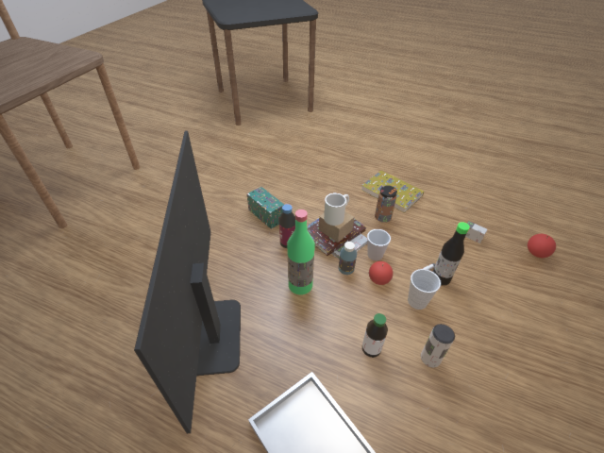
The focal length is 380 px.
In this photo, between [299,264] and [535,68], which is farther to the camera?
[535,68]

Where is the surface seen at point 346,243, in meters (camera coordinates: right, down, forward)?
(0.135, 0.053, 1.146)

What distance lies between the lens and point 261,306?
1.117 meters

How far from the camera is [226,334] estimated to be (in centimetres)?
104.0

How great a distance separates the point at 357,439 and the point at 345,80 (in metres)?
1.903

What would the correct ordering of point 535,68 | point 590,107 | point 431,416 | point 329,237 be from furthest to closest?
point 535,68 > point 590,107 > point 329,237 > point 431,416

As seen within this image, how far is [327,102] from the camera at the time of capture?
202.1 cm

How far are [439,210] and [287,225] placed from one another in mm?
604

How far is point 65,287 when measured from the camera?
1.158 meters

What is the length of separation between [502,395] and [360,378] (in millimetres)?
351

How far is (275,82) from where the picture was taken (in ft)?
7.173

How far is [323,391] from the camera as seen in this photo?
3.003 feet

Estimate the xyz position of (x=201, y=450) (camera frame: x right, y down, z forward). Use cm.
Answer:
(-22.5, 50.1, 84.8)

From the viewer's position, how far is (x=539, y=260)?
4.103ft

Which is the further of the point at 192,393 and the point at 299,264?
the point at 299,264

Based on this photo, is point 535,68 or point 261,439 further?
point 535,68

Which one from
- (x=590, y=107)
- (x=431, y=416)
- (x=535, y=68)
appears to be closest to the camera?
(x=431, y=416)

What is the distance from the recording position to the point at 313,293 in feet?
3.771

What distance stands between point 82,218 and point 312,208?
83.8cm

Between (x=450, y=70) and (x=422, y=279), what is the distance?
1.746 m

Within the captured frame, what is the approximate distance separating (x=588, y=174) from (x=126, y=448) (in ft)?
6.228

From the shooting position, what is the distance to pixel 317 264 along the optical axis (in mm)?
1231

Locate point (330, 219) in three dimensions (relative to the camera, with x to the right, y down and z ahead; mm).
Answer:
(91, -22, 1203)
